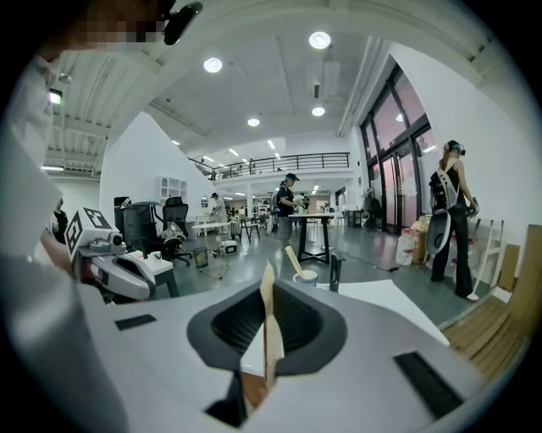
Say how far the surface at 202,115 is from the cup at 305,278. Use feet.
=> 25.8 feet
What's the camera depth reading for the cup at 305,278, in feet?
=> 1.5 feet
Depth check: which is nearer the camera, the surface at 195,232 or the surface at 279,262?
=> the surface at 279,262
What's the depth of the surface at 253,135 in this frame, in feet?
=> 20.5 feet
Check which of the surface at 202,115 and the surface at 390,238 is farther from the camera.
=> the surface at 202,115
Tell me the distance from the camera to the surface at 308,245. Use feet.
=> 9.1 feet
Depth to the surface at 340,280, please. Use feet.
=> 4.3 feet
